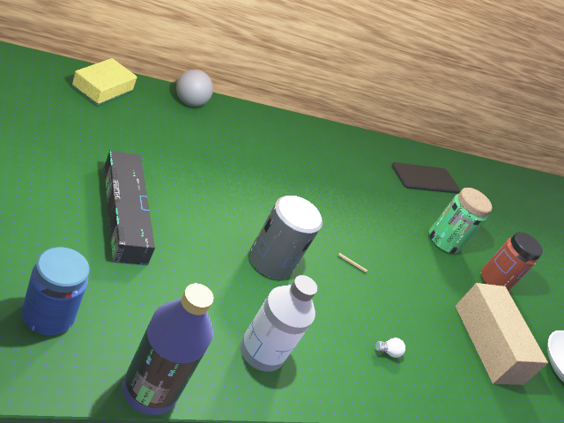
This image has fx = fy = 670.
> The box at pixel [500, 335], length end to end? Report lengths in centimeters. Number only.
16.6
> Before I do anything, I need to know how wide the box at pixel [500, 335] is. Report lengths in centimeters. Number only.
8.8
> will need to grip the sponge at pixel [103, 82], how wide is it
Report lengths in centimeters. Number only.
9.9
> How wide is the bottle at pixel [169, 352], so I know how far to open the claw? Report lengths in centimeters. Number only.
6.4
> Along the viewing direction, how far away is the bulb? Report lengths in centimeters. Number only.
95.8
